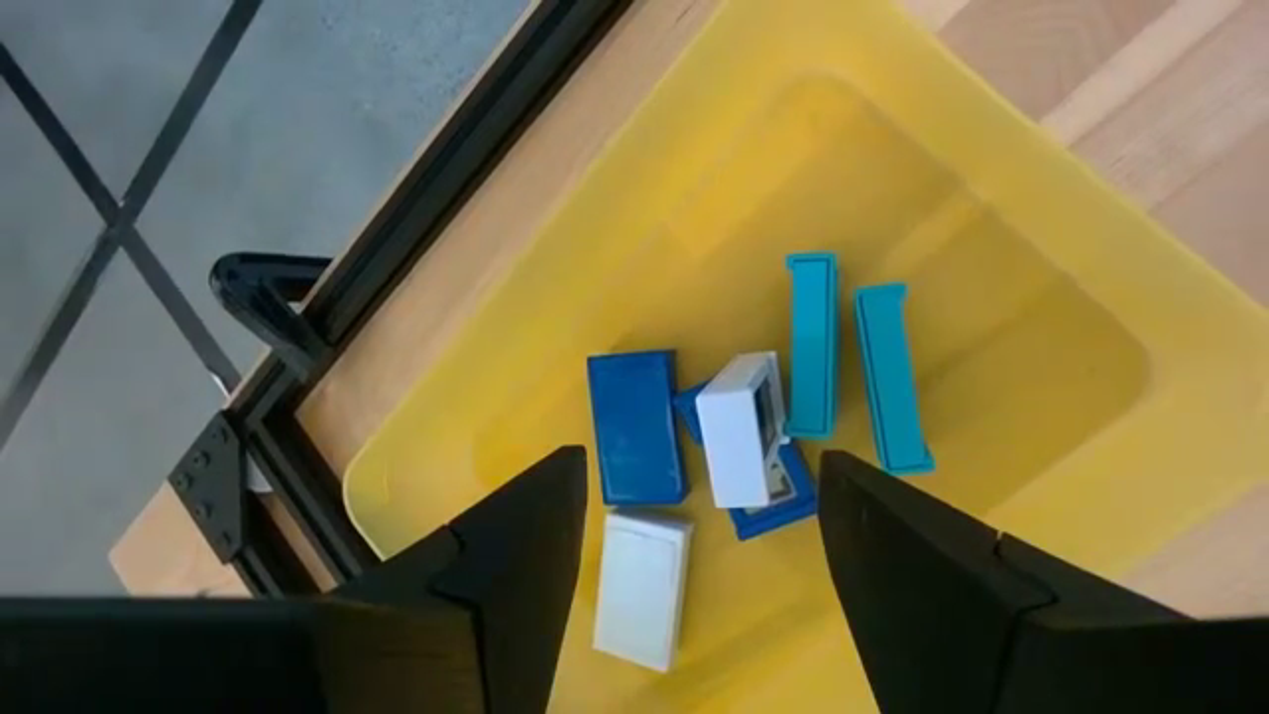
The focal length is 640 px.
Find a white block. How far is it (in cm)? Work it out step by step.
Position in the image: (645, 538)
Opposite edges: (599, 586), (682, 596)
Apparent size = sqrt((682 - 599)**2 + (596 - 586)**2) = 84 px
Physical size ~ 3.5 cm
Distance from the camera = focal length * physical size / apparent size = 640 * 3.5 / 84 = 26.7 cm
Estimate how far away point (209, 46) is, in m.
1.480
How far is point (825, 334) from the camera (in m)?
0.213
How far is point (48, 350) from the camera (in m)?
1.794
